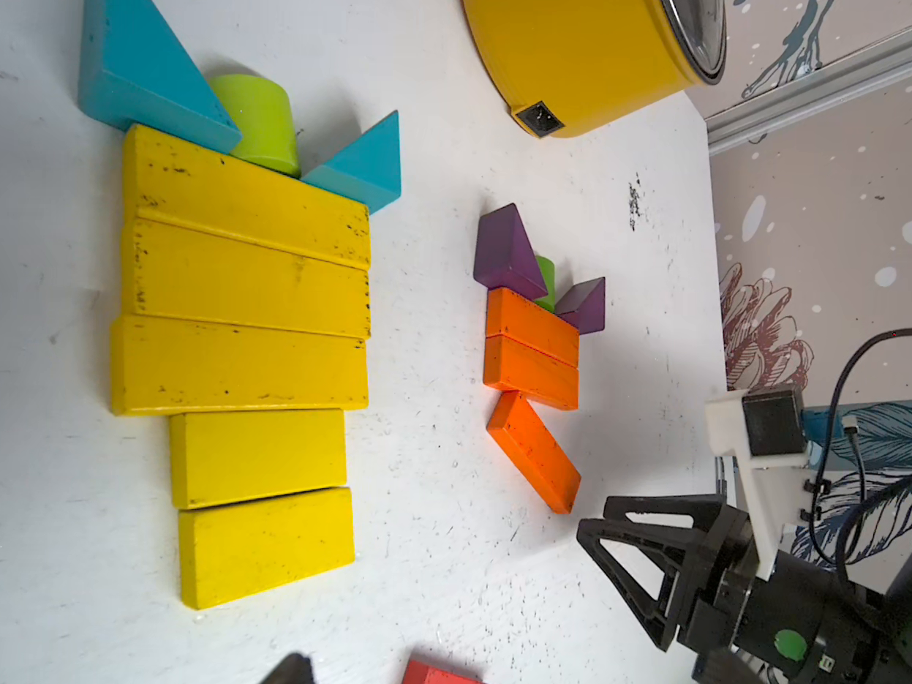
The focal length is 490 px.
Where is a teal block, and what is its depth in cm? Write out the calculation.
Location: (141, 81)
Opposite edges: (83, 111), (182, 45)
Apparent size = √((182 − 83)² + (111 − 45)²) = 119 px
Real size ≈ 3.7 cm
Depth = focal length × real size / apparent size = 490 × 3.7 / 119 = 15.2 cm
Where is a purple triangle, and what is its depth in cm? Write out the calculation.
Location: (507, 264)
Opposite edges: (485, 215), (514, 291)
Apparent size = √((514 − 485)² + (291 − 215)²) = 81 px
Real size ≈ 5.0 cm
Depth = focal length × real size / apparent size = 490 × 5.0 / 81 = 30.2 cm
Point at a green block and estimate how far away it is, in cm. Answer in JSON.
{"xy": [254, 99], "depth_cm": 19.0}
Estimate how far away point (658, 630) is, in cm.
28.1
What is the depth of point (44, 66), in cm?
15.5
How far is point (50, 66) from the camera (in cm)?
15.7
